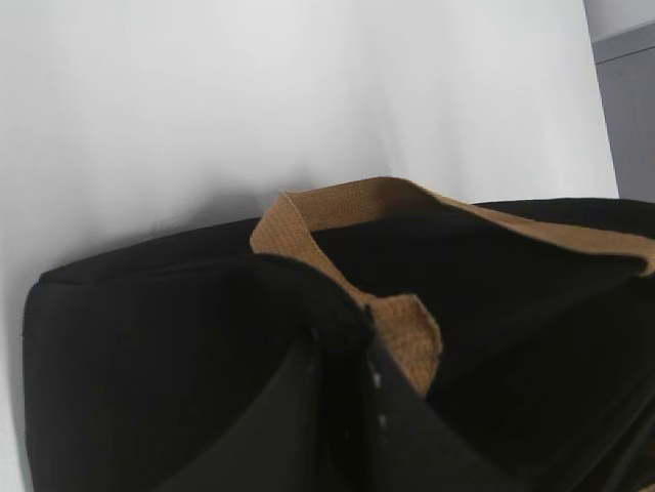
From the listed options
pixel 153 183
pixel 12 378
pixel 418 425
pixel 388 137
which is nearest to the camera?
pixel 418 425

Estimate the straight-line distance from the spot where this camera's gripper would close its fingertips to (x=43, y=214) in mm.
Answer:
177

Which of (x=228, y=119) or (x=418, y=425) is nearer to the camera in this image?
(x=418, y=425)

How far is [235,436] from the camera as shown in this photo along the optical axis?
0.074m

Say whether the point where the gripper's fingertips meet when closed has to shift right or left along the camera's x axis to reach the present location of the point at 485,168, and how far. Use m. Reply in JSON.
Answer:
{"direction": "right", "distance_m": 0.144}

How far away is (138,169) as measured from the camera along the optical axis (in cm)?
25.8

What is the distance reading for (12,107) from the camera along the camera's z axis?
0.737 ft

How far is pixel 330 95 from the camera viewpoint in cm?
34.4

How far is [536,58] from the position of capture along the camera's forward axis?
554 millimetres

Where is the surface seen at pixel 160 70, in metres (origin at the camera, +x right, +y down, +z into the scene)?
(-0.090, -0.085, 0.267)

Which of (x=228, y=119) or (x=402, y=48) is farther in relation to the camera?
(x=402, y=48)

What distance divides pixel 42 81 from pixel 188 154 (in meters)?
0.074

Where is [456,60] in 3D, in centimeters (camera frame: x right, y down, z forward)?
(11.3, -15.2, 45.1)

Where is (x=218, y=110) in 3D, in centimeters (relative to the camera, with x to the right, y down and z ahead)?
(-6.4, -6.9, 28.7)

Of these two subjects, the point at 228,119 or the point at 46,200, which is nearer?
the point at 46,200

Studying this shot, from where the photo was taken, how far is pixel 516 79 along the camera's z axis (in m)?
0.516

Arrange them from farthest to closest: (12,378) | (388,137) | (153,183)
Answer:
(388,137) > (153,183) > (12,378)

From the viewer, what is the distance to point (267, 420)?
0.079 metres

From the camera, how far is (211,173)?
0.929 feet

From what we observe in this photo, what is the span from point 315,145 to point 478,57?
229mm

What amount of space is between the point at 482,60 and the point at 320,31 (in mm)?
201

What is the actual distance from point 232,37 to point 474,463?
0.919ft

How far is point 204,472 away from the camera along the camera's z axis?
65 mm

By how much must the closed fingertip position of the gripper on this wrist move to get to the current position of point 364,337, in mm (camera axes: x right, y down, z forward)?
(5, -11, -18)

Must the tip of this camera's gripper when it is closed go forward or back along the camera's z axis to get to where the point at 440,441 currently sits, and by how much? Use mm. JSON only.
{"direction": "back", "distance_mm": 47}

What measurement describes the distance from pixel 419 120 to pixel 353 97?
76 millimetres
